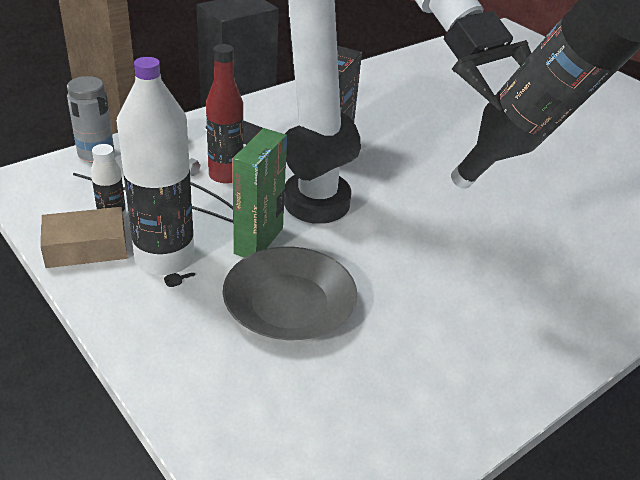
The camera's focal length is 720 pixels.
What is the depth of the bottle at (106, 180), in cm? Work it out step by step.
True span ≈ 9.8 cm
Edges: (101, 144), (110, 207)
Span in pixels = √((110 − 101)² + (207 − 144)²) = 64 px
Distance = focal length × true span ÷ span in pixels = 720 × 9.8 ÷ 64 = 110.3 cm
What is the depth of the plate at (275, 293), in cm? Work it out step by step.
True span ≈ 18.4 cm
Edges: (223, 293), (356, 293)
Span in pixels = 356 − 223 = 133 px
Distance = focal length × true span ÷ span in pixels = 720 × 18.4 ÷ 133 = 99.6 cm
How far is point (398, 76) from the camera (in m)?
1.574
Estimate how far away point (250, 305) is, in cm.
99.8
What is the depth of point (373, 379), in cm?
91.9
